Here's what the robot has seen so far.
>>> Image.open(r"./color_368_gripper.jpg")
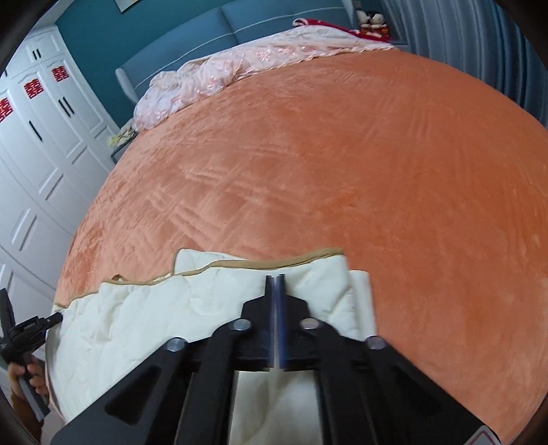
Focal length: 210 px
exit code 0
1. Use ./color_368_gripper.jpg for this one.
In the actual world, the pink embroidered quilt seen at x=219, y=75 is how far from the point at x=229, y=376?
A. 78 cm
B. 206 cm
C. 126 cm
C
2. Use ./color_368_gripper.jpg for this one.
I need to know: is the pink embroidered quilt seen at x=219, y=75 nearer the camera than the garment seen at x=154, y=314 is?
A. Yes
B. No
B
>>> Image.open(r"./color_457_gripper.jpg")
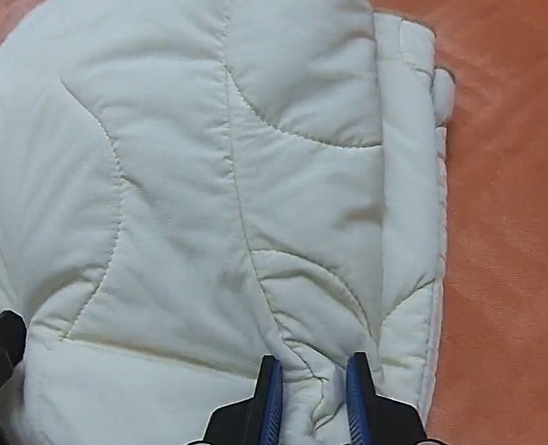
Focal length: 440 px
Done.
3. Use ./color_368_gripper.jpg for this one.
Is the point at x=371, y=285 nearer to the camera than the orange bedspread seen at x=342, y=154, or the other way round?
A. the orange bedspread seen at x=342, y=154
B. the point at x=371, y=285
B
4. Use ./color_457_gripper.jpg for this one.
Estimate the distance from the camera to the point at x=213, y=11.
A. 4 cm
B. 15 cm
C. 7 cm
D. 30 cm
B
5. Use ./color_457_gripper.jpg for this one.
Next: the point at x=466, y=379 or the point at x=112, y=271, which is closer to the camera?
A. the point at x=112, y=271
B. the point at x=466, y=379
A
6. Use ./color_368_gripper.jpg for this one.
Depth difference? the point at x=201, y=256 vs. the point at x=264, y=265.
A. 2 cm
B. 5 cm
B
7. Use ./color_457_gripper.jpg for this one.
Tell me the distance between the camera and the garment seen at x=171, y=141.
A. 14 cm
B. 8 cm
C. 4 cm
A
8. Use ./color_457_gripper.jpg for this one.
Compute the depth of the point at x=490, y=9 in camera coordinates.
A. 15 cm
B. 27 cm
B
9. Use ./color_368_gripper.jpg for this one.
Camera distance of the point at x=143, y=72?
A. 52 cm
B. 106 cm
B
